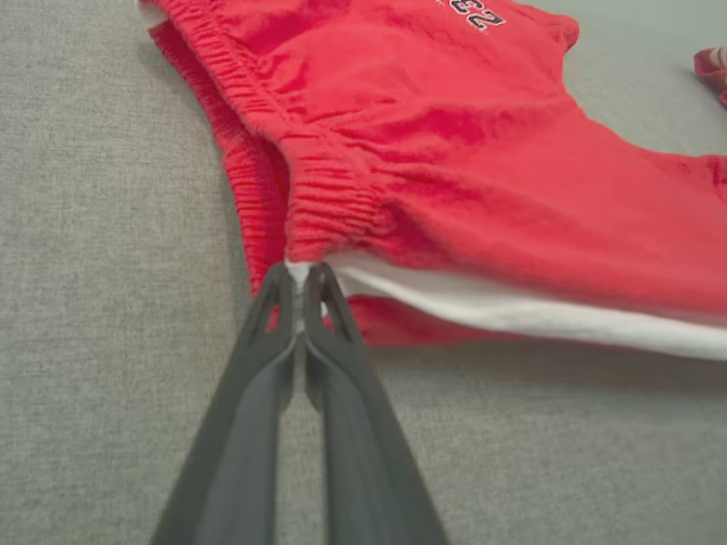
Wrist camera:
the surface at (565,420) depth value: 0.189m.
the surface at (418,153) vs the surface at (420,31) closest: The surface at (418,153).
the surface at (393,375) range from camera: 0.169m.
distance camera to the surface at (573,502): 0.178m.
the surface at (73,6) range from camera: 0.201m.
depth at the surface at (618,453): 0.193m.
